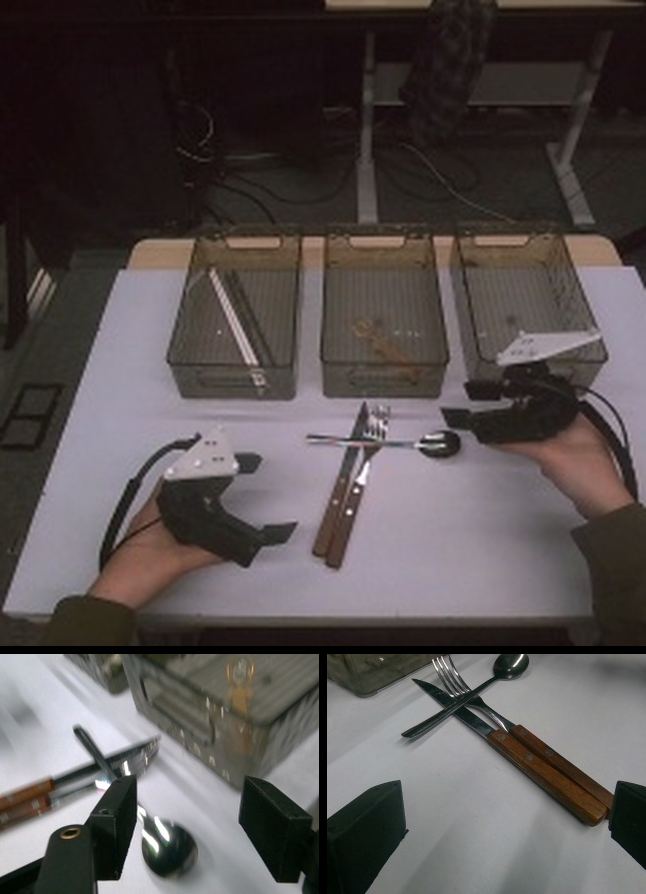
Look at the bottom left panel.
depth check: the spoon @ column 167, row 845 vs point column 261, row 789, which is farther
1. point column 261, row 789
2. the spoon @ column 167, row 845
2.

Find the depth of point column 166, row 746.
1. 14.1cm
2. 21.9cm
2.

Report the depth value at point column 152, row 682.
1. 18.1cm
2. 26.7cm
1.

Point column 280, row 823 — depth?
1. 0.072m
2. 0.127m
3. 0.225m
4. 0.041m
1.

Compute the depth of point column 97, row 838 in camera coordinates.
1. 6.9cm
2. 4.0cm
1.

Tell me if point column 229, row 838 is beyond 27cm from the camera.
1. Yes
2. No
2.

